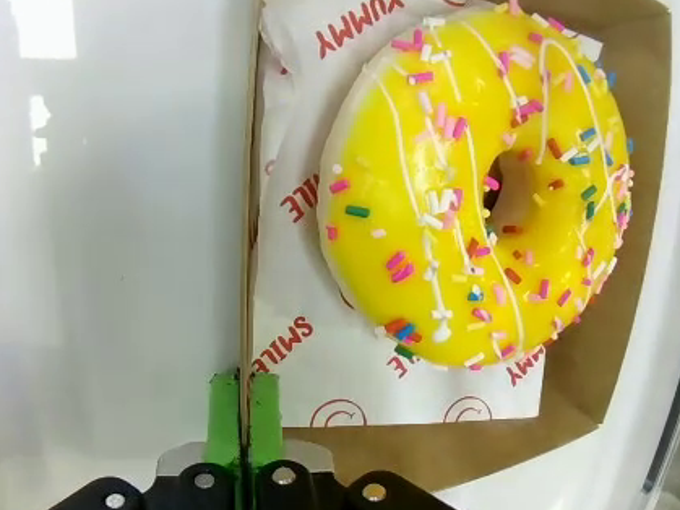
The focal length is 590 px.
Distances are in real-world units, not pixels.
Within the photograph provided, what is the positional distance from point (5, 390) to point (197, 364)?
0.06m

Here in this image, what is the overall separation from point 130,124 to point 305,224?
0.05 metres

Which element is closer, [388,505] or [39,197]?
[388,505]

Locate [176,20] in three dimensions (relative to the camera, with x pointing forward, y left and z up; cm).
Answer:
(12.2, 3.6, 5.3)

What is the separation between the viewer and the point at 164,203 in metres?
0.13

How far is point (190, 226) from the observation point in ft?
0.45

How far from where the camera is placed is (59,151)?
0.13m

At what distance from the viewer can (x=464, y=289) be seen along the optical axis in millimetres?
134

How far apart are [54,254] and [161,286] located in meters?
0.03

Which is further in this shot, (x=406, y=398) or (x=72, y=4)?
(x=406, y=398)

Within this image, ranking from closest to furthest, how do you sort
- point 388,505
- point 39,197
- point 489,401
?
1. point 388,505
2. point 39,197
3. point 489,401

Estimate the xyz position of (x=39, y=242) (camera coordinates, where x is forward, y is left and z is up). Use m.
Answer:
(0.132, 0.073, 0.003)

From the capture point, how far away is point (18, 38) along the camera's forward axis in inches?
4.63

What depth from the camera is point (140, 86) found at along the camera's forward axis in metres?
0.12

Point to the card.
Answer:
(252, 233)

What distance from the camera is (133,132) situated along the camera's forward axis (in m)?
0.13

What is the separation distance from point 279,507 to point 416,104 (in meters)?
0.08

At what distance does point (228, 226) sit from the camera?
141mm
